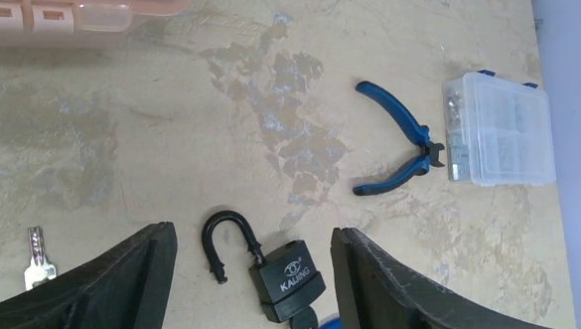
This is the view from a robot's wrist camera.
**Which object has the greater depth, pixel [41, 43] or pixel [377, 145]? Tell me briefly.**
Comparing pixel [41, 43] with pixel [377, 145], the object at greater depth is pixel [377, 145].

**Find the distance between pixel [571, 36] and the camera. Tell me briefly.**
The estimated depth of pixel [571, 36] from the camera is 29.5 inches.

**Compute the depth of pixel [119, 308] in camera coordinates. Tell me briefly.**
The depth of pixel [119, 308] is 3.7 inches.

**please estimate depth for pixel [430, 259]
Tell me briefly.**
In this image, the depth of pixel [430, 259] is roughly 19.8 inches.

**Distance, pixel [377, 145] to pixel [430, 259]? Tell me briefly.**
Measured point to point, pixel [377, 145] and pixel [430, 259] are 6.0 inches apart.

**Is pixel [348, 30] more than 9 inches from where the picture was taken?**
Yes

